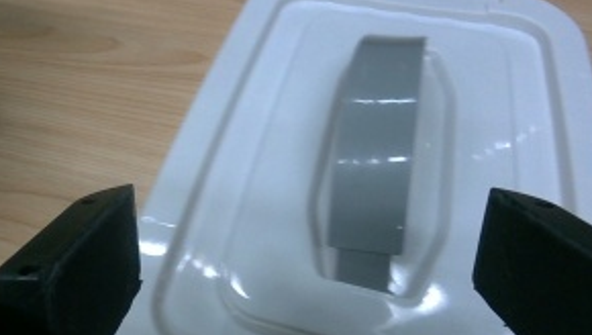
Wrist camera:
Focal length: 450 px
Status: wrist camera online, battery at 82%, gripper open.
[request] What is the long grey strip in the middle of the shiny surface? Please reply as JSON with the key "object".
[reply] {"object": "handle"}
[request] Checking: how far is the grey handle located at (372, 152) from the surface at (409, 52)?
[reply] 0.045 metres
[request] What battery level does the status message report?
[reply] The battery is reported at 82%.
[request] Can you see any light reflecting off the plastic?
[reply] Yes, bright reflections are visible.
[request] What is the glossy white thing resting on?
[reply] It is resting on a wooden surface.
